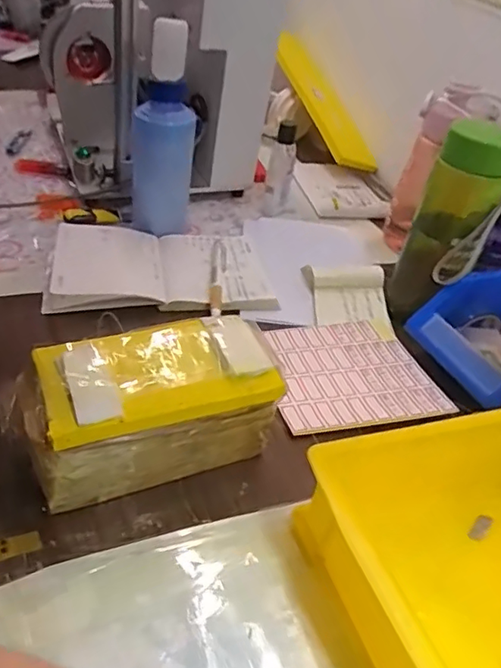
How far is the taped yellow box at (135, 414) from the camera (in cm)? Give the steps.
Opposite edges: (25, 438), (282, 373)
Actual size ≈ 18.5 cm
Size in pixels = √((282 − 25)² + (438 − 373)²) = 265 px
Focal length ≈ 550 px
Depth = focal length × actual size ÷ size in pixels = 550 × 18.5 ÷ 265 = 38.4 cm
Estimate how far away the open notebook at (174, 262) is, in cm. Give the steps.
Opposite edges: (47, 273), (264, 270)
Actual size ≈ 23.7 cm
Size in pixels = √((264 − 47)² + (273 − 270)²) = 217 px
Depth = focal length × actual size ÷ size in pixels = 550 × 23.7 ÷ 217 = 60.1 cm
